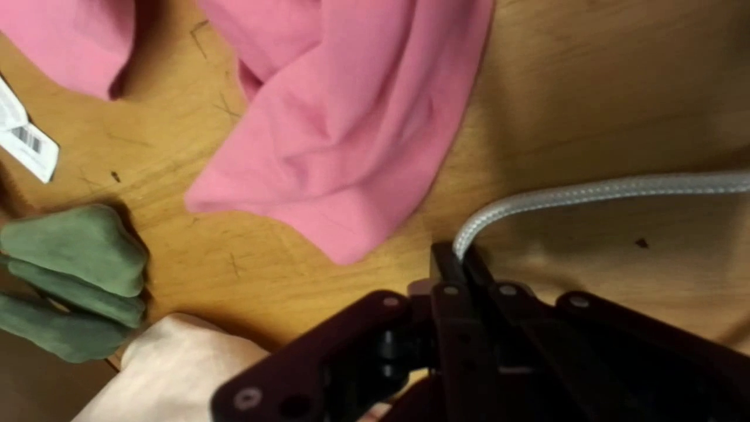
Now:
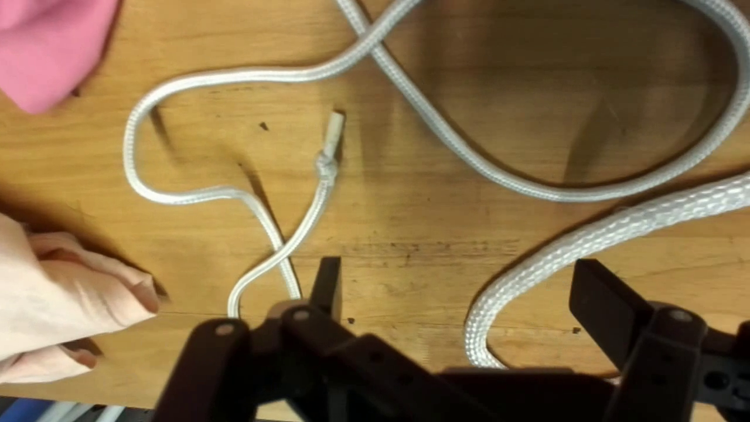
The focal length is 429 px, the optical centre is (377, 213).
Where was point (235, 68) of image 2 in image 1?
[609, 175]
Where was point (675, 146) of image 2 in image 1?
out of view
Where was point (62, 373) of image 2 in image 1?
out of view
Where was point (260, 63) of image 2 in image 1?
[653, 162]
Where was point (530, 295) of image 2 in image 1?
out of view
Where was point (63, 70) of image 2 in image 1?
[387, 215]
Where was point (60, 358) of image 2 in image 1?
out of view
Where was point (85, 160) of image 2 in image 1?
hidden
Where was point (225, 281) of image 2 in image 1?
out of view
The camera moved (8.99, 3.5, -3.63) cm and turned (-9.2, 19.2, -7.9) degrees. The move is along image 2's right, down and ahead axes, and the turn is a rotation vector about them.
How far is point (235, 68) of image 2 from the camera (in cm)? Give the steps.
Same point in image 1: (609, 175)
Lens distortion: small
Without the rotation = (609, 175) rotated by (9.2, -19.2, 7.9) degrees = (457, 132)
Parallax in x = 457 - 235 = 222 px
Pixels from centre = 457 - 377 = 80 px
Depth = (focal length * move right - pixels from centre * move ahead) / parallax = (429 * 8.99 - 80 * (-3.63)) / 222 = (3856.71 - (-290.4)) / 222 = 4147.11 / 222 = 18.7 cm
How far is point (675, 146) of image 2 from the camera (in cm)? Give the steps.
Same point in image 1: out of view, so can't triangulate
Estimated depth: about 17.9 cm
